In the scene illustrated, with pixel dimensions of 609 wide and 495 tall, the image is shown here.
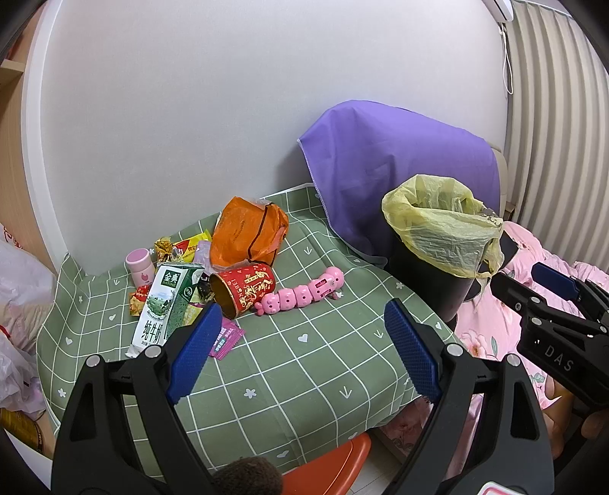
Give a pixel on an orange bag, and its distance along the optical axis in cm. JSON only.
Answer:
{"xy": [247, 234], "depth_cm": 40.6}

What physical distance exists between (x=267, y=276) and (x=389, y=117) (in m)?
0.461

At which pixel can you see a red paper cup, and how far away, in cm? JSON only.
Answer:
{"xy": [244, 290], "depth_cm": 30.3}

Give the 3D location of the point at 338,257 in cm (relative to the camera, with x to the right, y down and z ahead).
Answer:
(6.1, 2.3, 39.5)

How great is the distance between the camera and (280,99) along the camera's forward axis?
0.412 metres

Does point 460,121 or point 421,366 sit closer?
point 421,366

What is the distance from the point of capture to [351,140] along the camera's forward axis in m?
0.460

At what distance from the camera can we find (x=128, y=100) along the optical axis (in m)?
0.269

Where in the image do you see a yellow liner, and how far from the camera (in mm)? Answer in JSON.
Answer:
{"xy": [438, 225], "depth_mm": 298}

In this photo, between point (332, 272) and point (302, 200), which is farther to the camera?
point (302, 200)

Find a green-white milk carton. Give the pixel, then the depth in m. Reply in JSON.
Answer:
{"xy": [162, 305], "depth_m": 0.267}

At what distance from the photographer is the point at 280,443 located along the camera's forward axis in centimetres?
17.2

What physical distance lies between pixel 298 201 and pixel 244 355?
331 mm

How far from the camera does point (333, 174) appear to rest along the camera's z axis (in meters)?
0.455

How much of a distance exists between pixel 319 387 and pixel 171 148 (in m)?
0.447

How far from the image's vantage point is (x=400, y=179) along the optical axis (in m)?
0.467

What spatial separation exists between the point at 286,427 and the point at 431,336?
0.655ft

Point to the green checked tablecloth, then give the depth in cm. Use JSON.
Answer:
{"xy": [305, 366], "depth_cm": 25.5}

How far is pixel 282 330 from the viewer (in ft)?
1.001

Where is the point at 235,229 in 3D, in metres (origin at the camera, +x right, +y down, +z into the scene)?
(-0.121, -0.027, 0.413)

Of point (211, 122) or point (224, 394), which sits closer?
point (224, 394)

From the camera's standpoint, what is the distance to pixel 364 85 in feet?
1.573

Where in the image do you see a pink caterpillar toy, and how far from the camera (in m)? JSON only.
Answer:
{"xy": [305, 293], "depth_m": 0.335}
